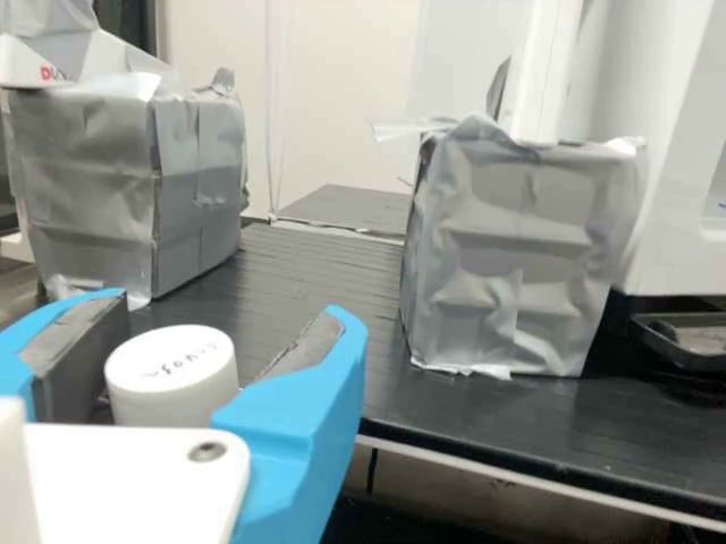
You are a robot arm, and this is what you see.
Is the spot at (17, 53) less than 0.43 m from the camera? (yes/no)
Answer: Yes
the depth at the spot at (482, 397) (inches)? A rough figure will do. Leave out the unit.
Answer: 9
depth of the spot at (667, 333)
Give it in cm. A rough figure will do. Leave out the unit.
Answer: 24
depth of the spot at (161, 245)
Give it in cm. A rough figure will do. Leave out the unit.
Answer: 28
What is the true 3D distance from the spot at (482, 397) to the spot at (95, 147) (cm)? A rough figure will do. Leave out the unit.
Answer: 24
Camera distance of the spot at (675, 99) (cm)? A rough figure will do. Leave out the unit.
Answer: 23
